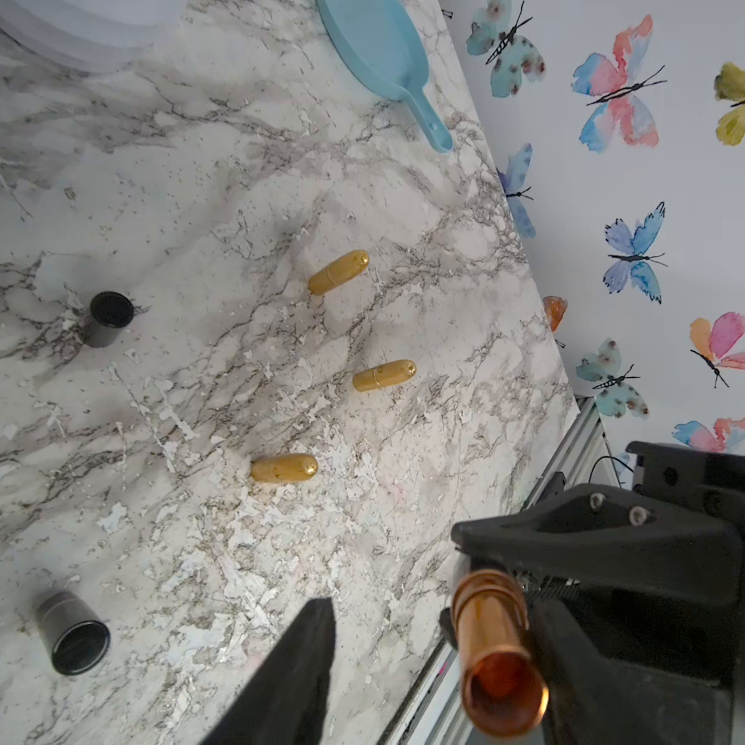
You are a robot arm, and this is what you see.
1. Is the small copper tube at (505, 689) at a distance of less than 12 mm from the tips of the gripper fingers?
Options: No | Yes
No
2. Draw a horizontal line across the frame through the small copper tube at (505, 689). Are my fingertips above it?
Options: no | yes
yes
